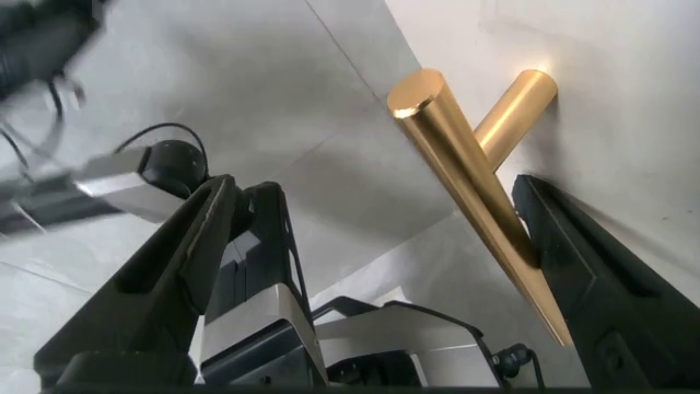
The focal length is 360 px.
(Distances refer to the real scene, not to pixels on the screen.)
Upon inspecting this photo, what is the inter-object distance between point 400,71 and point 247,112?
0.888 ft

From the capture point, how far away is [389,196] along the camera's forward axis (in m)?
0.805

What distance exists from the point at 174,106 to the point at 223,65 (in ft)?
0.398

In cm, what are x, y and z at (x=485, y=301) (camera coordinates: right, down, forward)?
(28.9, 22.4, 75.2)

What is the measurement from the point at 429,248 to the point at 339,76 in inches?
19.63

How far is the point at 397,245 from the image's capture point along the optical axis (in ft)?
3.137

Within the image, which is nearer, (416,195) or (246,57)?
(246,57)

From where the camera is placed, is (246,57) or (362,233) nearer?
(246,57)

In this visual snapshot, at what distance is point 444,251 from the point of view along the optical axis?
0.880 m

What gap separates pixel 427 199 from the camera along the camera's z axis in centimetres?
82.1

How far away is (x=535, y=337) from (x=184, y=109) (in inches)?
29.53

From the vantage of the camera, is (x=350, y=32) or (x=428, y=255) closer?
(x=350, y=32)

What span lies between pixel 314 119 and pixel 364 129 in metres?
0.095

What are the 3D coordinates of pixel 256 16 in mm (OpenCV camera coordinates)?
(-130, -256, 517)

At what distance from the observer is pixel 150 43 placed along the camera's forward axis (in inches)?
21.07

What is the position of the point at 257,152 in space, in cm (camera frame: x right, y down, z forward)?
(-17.1, -8.1, 68.9)

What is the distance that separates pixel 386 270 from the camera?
958 millimetres

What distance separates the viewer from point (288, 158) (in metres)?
0.703

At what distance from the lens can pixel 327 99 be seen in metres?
0.621

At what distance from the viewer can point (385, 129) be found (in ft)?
2.219

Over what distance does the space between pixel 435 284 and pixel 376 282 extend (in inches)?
6.73
